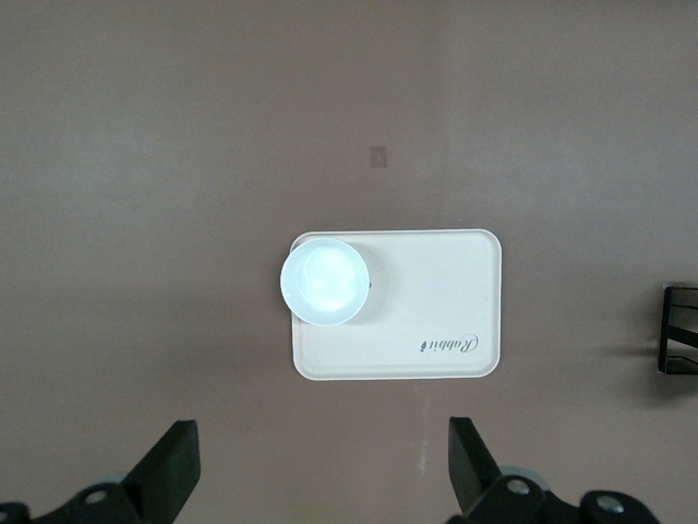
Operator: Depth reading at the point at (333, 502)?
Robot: About 65.2 cm.
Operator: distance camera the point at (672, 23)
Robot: About 58.4 cm.
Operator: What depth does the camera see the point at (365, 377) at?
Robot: About 63.2 cm.
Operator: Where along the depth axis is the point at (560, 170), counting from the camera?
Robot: About 60.4 cm.
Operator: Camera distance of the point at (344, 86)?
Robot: About 59.5 cm.
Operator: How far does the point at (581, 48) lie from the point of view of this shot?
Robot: About 58.8 cm.
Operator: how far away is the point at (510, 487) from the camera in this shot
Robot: About 10.4 cm.
